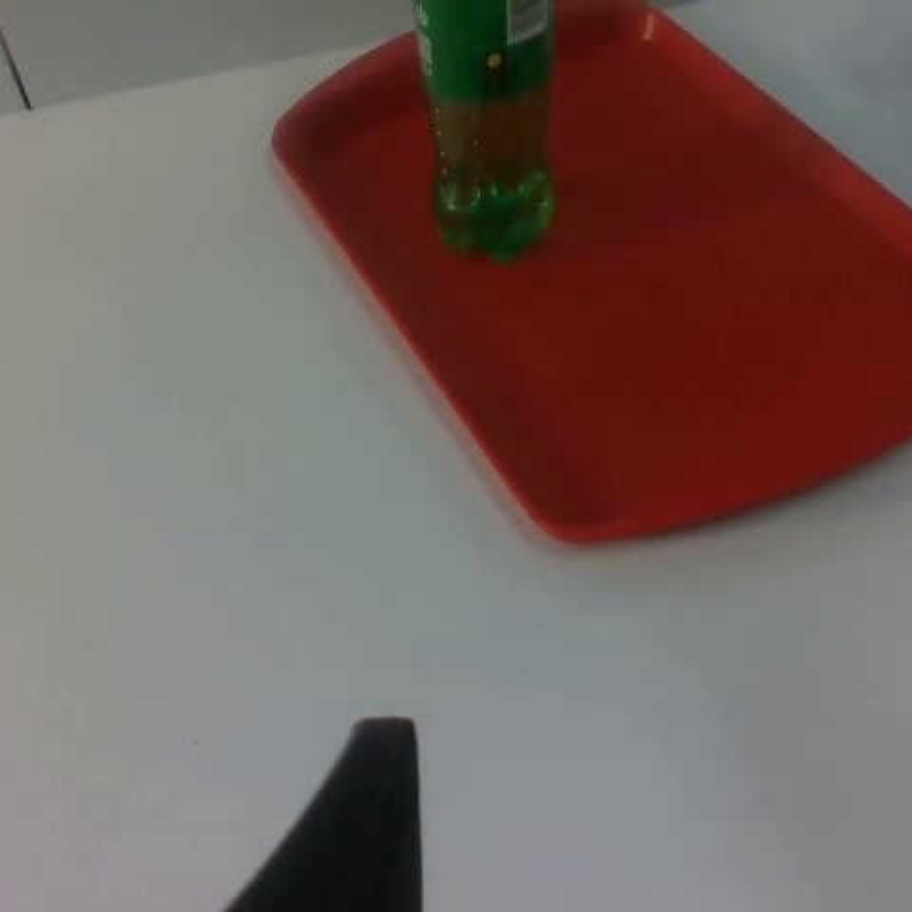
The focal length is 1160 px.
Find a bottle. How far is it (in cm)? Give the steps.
Position in the image: (485, 48)
Edge pixels: (431, 129), (545, 128)
Span in the image = √((545 − 431)² + (129 − 128)²) = 114 px
Real span ≈ 5.3 cm
Distance from the camera = focal length × real span ÷ span in the image = 1160 × 5.3 ÷ 114 = 53.9 cm
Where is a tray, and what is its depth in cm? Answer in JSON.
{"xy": [734, 322], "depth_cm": 55.4}
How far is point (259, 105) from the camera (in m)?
0.69
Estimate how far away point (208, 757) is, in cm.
43.0
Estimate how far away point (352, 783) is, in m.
0.10
